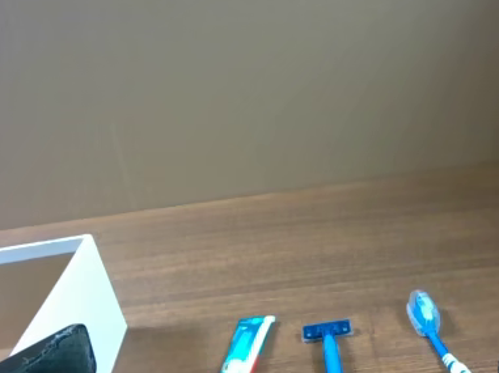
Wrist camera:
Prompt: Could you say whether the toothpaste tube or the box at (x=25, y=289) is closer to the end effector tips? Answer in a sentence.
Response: It's the toothpaste tube.

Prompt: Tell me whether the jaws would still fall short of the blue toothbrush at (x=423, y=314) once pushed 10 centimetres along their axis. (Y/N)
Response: Y

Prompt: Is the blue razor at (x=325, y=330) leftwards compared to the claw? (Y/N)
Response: N

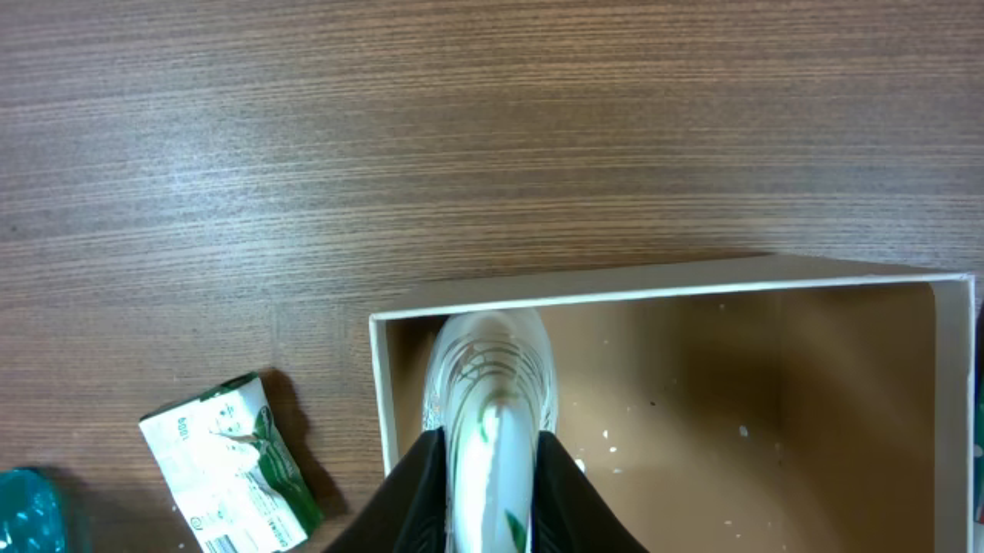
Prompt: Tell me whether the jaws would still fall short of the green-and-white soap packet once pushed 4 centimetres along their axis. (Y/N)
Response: Y

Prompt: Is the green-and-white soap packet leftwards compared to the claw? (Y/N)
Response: Y

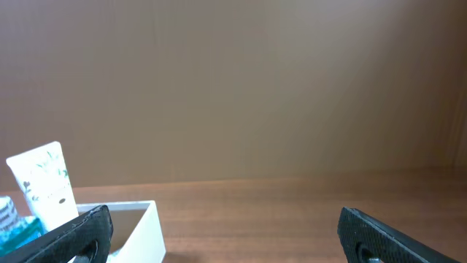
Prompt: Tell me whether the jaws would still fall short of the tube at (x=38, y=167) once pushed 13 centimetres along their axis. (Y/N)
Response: Y

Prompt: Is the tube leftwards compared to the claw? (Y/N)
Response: Y

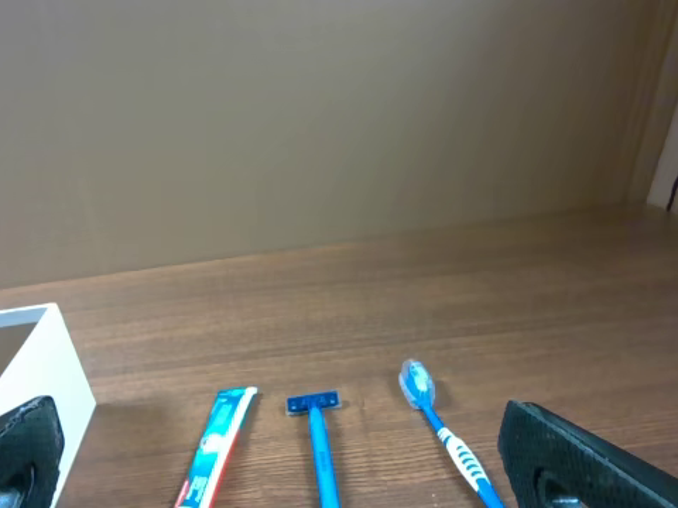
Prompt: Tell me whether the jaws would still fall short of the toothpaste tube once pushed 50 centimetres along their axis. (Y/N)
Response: N

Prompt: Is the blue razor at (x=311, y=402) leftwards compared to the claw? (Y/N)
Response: N

